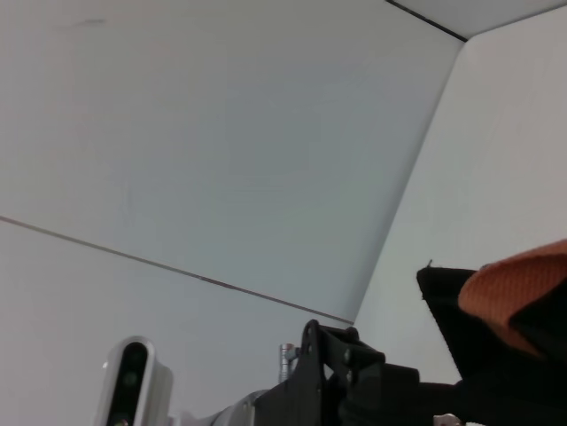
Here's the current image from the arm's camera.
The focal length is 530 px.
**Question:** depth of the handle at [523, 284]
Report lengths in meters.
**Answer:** about 0.189 m

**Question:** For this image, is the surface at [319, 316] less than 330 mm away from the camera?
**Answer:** no

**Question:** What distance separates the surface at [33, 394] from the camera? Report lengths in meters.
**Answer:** about 0.697 m

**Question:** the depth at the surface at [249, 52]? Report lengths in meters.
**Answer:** about 0.698 m

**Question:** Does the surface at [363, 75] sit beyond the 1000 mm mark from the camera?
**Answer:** no

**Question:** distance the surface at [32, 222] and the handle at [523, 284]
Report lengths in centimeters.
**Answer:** about 62.0 cm

